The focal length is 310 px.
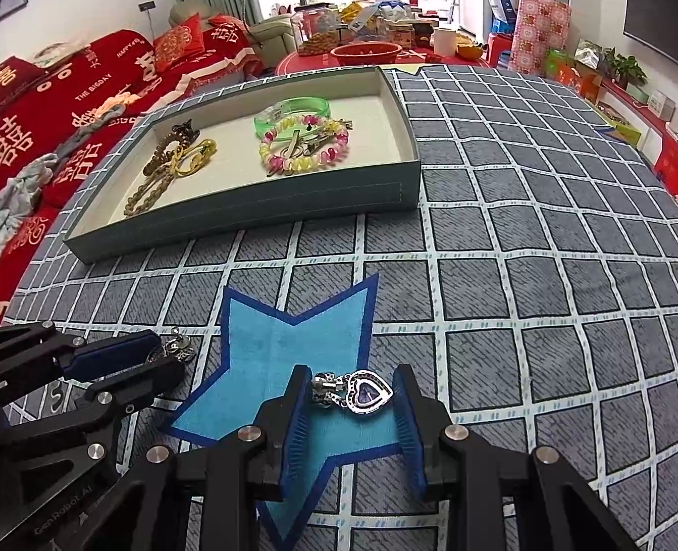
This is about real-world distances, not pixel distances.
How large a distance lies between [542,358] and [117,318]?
0.831ft

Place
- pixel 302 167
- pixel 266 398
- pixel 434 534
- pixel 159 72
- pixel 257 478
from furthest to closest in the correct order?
pixel 159 72
pixel 302 167
pixel 266 398
pixel 434 534
pixel 257 478

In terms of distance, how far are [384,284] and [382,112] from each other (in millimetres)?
204

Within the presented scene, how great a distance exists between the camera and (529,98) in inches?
11.44

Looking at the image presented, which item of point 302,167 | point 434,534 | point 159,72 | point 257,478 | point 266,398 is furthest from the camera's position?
point 159,72

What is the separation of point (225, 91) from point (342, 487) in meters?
0.540

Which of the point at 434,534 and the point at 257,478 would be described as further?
the point at 434,534

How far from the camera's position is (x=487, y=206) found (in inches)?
7.13

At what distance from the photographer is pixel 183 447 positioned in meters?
0.119

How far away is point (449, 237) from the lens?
6.65 inches

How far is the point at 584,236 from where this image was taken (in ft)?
0.513

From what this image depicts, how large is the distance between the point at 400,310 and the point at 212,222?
0.130 m

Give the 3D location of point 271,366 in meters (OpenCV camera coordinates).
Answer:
(-0.032, 0.042, 0.139)

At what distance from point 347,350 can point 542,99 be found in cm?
39.9

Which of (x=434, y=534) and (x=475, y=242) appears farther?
(x=475, y=242)

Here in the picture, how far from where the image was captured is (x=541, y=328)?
0.129 meters

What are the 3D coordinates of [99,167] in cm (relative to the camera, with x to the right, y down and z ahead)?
(-37.9, -17.8, 36.1)

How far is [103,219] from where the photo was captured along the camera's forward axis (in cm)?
24.1

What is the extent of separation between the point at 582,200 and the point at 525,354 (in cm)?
14.5

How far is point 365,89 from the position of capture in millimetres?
299

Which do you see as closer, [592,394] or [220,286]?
[592,394]

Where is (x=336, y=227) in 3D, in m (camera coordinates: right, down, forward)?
(-0.001, -0.029, 0.185)

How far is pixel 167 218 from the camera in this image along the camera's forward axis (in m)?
0.181
